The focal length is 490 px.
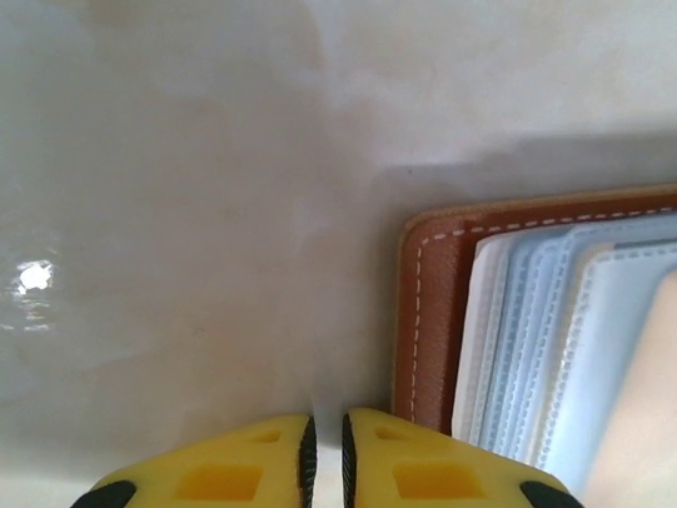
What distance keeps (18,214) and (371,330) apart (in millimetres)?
55

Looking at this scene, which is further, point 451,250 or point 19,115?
point 451,250

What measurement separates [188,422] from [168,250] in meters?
0.032

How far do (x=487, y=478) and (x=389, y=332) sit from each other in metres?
0.028

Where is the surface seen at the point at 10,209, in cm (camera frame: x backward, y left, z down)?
(-6.2, 4.3, -0.6)

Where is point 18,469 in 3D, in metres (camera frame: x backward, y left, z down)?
(-0.080, 0.053, 0.036)

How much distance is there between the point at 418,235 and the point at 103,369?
0.174 feet

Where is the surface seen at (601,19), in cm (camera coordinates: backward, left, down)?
(-6.9, -3.7, -3.3)

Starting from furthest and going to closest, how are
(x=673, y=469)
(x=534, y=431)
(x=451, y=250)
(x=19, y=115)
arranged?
1. (x=673, y=469)
2. (x=534, y=431)
3. (x=451, y=250)
4. (x=19, y=115)

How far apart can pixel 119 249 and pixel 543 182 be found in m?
0.065

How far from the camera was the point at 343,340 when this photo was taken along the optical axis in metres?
0.083

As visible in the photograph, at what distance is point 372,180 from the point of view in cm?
7.2

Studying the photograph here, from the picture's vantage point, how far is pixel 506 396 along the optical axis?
0.095m

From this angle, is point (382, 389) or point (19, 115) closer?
point (19, 115)

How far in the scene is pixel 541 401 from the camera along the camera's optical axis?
0.098 meters

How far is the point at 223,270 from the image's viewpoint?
73 millimetres

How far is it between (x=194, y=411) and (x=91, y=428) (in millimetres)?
17

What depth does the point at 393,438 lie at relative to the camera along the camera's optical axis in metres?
0.078

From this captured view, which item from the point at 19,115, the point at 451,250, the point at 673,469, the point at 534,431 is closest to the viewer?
the point at 19,115

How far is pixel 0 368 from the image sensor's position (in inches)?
2.81

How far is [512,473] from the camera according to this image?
0.066m

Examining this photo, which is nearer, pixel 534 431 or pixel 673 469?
pixel 534 431

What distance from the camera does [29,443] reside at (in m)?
0.078
